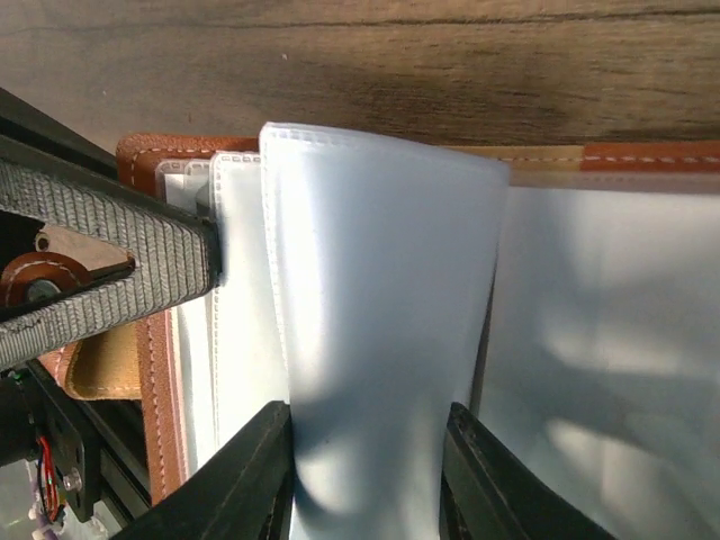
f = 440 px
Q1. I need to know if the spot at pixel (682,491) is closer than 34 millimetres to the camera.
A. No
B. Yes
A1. A

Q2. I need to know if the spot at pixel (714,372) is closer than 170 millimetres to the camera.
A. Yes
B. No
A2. A

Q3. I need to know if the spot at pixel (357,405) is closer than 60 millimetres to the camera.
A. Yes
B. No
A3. B

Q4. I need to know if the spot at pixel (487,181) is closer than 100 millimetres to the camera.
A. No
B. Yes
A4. B

